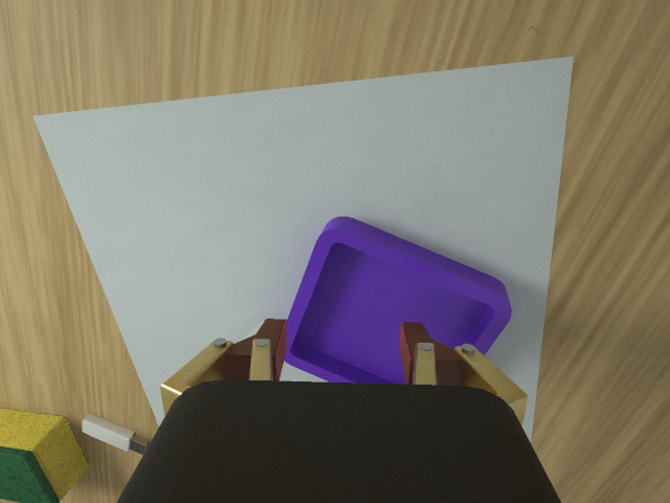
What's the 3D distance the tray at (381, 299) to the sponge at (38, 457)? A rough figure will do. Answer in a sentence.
The 3D distance between the tray at (381, 299) and the sponge at (38, 457) comes to 11 inches.
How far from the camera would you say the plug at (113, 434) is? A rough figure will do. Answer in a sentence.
The image puts the plug at (113, 434) at a depth of 12 inches.
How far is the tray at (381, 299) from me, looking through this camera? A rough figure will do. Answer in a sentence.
Seen from the camera, the tray at (381, 299) lies at a depth of 8 inches.
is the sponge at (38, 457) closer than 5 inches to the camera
No.
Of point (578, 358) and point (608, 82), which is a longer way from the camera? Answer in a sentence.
Of point (578, 358) and point (608, 82), the one sitting further away is point (578, 358).
